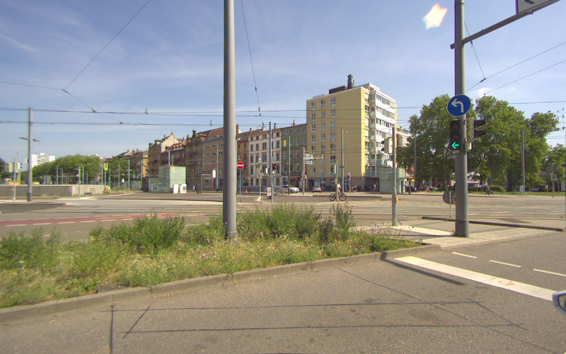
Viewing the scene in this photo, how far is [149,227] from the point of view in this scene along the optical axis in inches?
236

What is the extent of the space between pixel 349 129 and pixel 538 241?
61636mm

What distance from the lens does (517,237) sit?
7750mm

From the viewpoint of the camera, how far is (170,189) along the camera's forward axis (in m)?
46.3

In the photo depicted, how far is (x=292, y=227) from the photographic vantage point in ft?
24.3

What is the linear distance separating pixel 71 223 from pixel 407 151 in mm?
65988

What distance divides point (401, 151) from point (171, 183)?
1873 inches

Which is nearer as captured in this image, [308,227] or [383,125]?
[308,227]

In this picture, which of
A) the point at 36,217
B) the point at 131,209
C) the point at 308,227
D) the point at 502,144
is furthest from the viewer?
the point at 502,144

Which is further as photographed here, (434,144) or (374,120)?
(374,120)

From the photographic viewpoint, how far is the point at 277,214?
24.4 ft

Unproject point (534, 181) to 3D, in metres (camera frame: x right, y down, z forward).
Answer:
(56.01, 0.46, 65.34)

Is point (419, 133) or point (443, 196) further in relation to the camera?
point (419, 133)

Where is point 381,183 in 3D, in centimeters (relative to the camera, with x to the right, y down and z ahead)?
(1652, 68, 5005)

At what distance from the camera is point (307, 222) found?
716 cm

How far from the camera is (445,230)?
8.74 metres

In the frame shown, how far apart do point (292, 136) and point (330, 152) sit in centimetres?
1317

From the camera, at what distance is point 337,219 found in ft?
24.4

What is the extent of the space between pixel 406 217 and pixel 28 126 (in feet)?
92.4

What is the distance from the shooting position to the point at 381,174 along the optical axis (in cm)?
5010

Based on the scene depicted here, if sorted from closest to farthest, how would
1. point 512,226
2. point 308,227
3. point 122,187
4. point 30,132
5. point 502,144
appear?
1. point 308,227
2. point 512,226
3. point 30,132
4. point 122,187
5. point 502,144

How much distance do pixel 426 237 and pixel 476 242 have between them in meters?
1.12

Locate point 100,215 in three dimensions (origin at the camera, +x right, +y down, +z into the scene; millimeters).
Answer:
(-8056, 1523, 12688)
